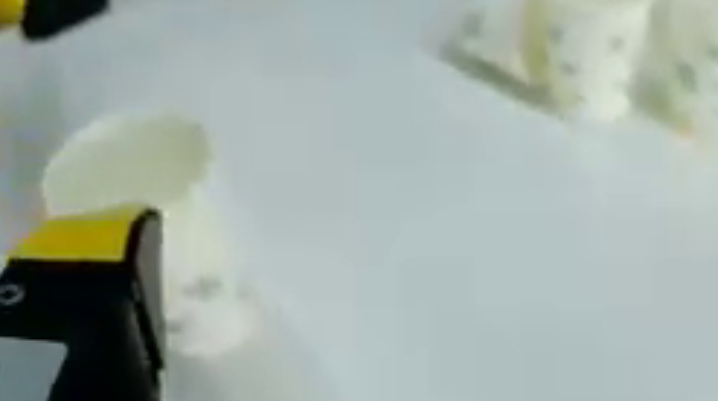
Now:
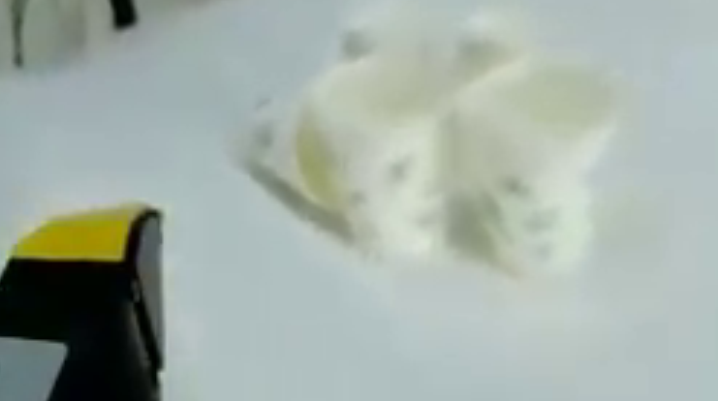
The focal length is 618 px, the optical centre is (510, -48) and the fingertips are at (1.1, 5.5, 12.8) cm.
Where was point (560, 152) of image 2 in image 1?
out of view
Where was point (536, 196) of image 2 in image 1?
out of view
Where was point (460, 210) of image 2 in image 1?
[645, 84]
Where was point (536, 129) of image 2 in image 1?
out of view
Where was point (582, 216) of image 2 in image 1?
out of view
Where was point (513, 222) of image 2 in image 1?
[705, 87]
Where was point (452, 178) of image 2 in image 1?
[649, 53]
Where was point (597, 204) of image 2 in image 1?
out of view
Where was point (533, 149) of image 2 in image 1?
out of view
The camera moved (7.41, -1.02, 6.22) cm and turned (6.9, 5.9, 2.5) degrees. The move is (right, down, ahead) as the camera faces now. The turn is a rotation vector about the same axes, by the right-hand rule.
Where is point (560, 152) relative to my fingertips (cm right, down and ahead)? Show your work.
In image 1: out of view, so can't triangulate
Depth by eye ≈ 23.6 cm
Right of the camera ≈ 2.0 cm
Down from the camera ≈ 7.9 cm
From the fingertips = (right, down, depth) - fingertips = (2.0, 7.9, 23.6) - (1.1, 5.5, 12.8) = (0.9, 2.4, 10.8) cm
Between the fingers? no
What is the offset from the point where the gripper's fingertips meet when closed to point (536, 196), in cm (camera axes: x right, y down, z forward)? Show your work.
In image 1: out of view, so can't triangulate
Depth by eye ≈ 24.0 cm
Right of the camera ≈ 1.0 cm
Down from the camera ≈ 10.0 cm
From the fingertips = (right, down, depth) - fingertips = (1.0, 10.0, 24.0) - (1.1, 5.5, 12.8) = (-0.1, 4.5, 11.2) cm
Between the fingers? no
